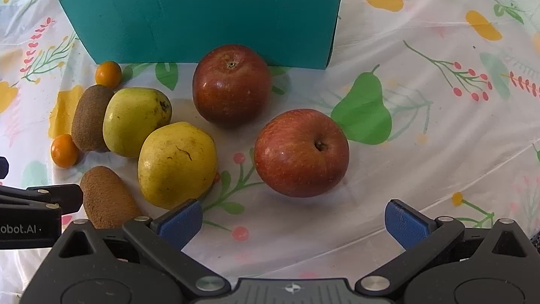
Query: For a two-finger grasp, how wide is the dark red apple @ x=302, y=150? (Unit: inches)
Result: 3
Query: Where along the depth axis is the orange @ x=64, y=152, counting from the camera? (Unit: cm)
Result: 20
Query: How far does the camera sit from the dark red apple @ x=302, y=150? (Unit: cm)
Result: 18
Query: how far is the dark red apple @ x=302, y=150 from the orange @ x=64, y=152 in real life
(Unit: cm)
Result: 22
